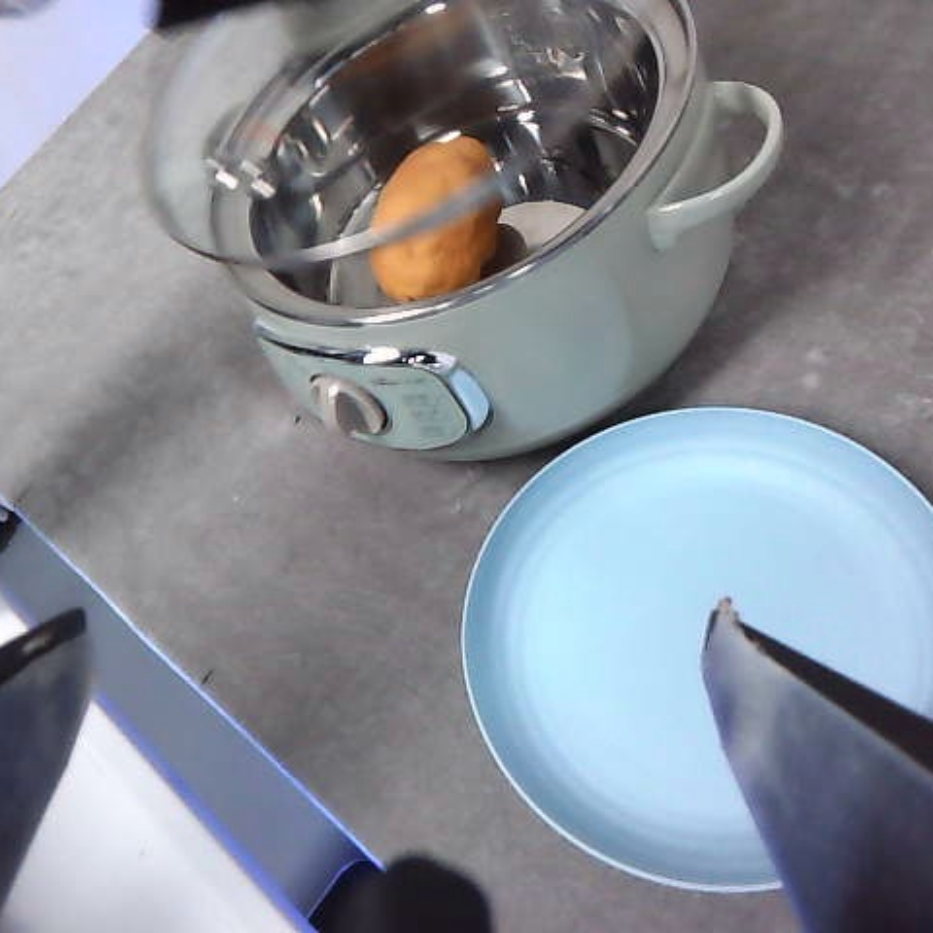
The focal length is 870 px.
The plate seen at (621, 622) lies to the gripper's right.
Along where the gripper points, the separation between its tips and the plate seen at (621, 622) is 222 mm.
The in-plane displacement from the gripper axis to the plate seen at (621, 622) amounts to 98 mm to the right and 135 mm down.
